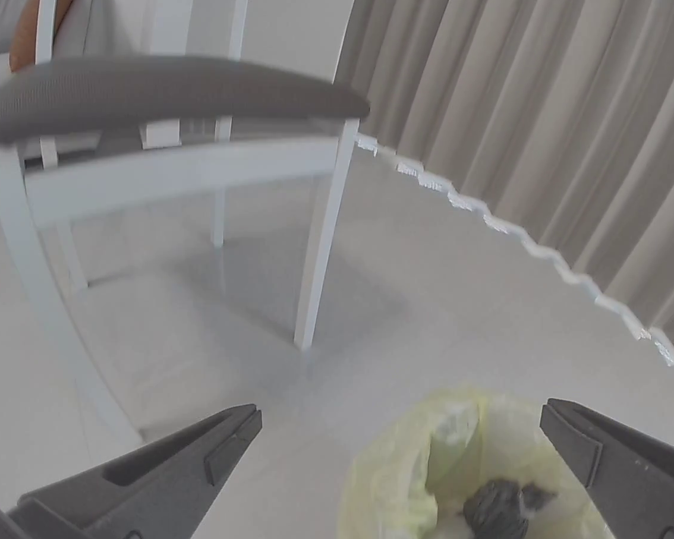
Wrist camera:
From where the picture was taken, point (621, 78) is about 0.690 m away.
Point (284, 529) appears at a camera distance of 0.370 m.
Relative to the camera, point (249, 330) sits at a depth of 0.651 m.
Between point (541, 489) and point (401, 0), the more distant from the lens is point (401, 0).
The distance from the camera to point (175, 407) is 0.487 m.
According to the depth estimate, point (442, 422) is 0.291 m from the camera.
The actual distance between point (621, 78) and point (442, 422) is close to 1.311 m.
